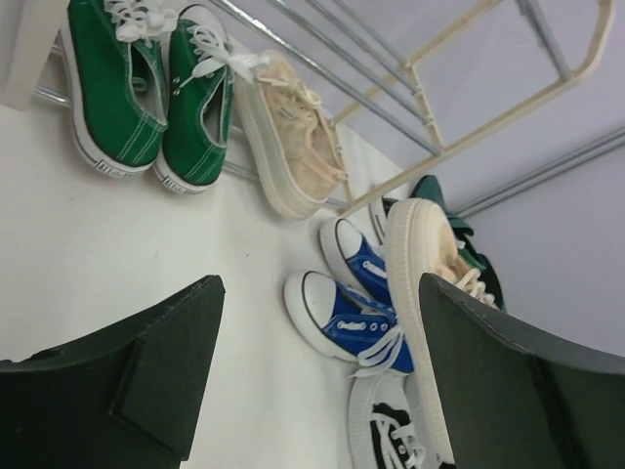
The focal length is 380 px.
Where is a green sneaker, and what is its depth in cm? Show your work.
Pixel: (109, 36)
Edges: (71, 88), (164, 88)
Size in the image = 164 − 71 = 93 px
Physical size ≈ 7.6 cm
Depth = focal length × physical size ÷ size in the image = 380 × 7.6 ÷ 93 = 31.1 cm
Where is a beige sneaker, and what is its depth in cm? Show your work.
Pixel: (300, 168)
Edges: (264, 53), (315, 210)
Size in the image = √((315 − 264)² + (210 − 53)²) = 165 px
Physical size ≈ 18.3 cm
Depth = focal length × physical size ÷ size in the image = 380 × 18.3 ÷ 165 = 42.1 cm
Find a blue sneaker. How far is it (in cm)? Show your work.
Pixel: (348, 326)
Edges: (334, 357), (364, 296)
Size in the image = √((364 − 334)² + (357 − 296)²) = 68 px
Physical size ≈ 8.4 cm
Depth = focal length × physical size ÷ size in the image = 380 × 8.4 ÷ 68 = 46.9 cm
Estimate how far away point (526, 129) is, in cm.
82.8
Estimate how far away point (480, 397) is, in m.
0.091
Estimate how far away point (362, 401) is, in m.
0.451
